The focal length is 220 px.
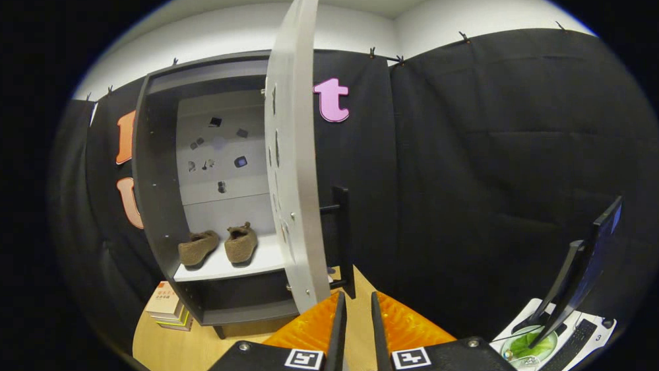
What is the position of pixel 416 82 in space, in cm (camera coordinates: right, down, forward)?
(42.3, -62.4, 93.7)

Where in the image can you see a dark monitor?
(588, 255)

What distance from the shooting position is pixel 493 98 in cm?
57.0

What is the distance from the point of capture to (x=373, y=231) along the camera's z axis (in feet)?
3.672

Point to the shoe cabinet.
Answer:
(156, 176)

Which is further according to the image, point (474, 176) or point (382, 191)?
point (382, 191)

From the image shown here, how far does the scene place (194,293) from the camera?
0.500 m

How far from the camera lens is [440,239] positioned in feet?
2.949

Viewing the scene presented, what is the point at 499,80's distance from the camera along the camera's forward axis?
0.518m

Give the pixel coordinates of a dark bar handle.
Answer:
(342, 239)

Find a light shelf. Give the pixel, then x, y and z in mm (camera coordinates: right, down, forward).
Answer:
(229, 267), at (-275, 239, 493)

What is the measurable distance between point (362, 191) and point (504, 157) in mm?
689

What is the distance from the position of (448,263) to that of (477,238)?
23.2 centimetres

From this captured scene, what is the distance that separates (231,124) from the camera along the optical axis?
707 millimetres

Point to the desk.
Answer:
(186, 354)

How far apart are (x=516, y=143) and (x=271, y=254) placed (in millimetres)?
900

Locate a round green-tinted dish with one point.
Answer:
(526, 348)

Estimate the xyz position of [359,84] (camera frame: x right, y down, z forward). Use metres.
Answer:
(0.140, -0.609, 1.014)

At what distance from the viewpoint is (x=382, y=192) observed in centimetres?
110.9

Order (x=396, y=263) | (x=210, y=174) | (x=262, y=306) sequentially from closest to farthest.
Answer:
(x=262, y=306), (x=210, y=174), (x=396, y=263)

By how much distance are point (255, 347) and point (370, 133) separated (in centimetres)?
109.2

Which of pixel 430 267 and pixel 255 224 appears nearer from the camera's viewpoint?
pixel 255 224

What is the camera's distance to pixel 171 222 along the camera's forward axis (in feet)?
1.701
